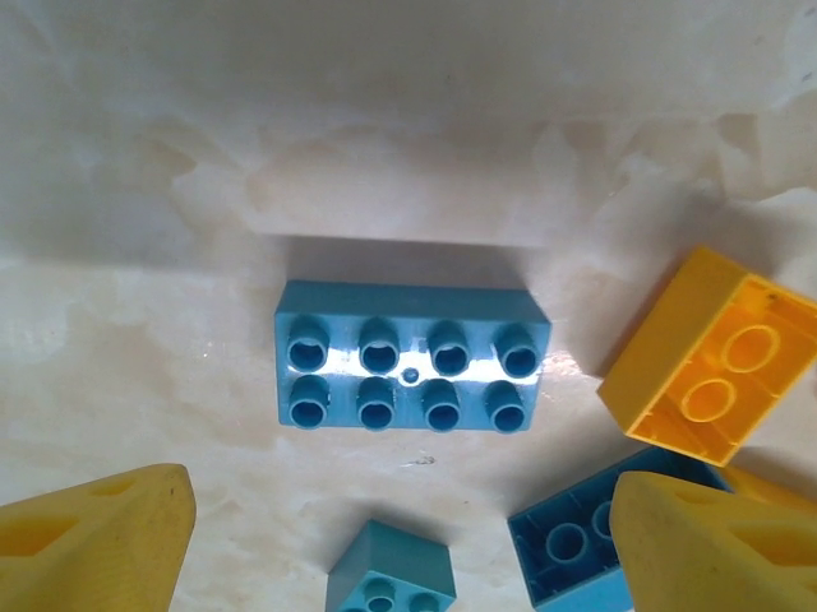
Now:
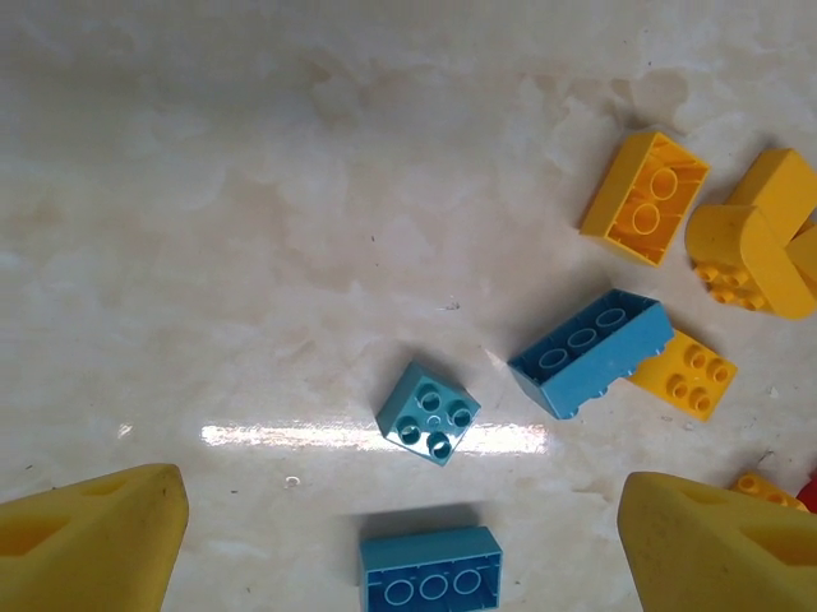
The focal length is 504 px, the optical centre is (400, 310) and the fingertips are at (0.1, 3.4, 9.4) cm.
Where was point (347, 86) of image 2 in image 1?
[225, 175]
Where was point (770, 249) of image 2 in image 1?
out of view
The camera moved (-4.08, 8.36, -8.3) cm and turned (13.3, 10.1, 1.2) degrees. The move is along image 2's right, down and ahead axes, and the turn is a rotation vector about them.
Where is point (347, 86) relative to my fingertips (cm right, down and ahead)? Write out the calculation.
In image 1: (225, 175)
Lens distortion: small
Corrected for the turn = (225, 175) rotated by (-13.3, -10.1, -1.2) degrees = (124, 294)
Shift in x = 124 - 347 = -223 px
Pixels from centre = 124 - 400 = -276 px
Depth = (focal length × move right - pixels from centre × move ahead) / shift = (504 × (-4.08) - (-276) × (-8.3)) / (-223) = (-2056.32 - 2290.8) / (-223) = -4347.12 / (-223) = 19.5 cm
Right of the camera = (x - centre x) × depth / focal length = (347 - 400) × 19.5 / 504 = -2.1 cm
Down from the camera = (y - centre y) × depth / focal length = (86 - 310) × 19.5 / 504 = -8.7 cm
Offset = (right, down, depth) - fingertips = (-2.1, -8.7, 19.5) - (0.1, 3.4, 9.4) = (-2.2, -12.1, 10.1) cm
Between the fingers? no
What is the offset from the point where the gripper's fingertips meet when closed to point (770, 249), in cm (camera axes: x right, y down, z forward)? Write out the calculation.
In image 1: out of view, so can't triangulate
Depth ≈ 21.7 cm
Right of the camera ≈ 16.2 cm
Down from the camera ≈ -2.7 cm
Offset = (right, down, depth) - fingertips = (16.2, -2.7, 21.7) - (0.1, 3.4, 9.4) = (16.1, -6.1, 12.3) cm
Between the fingers? no
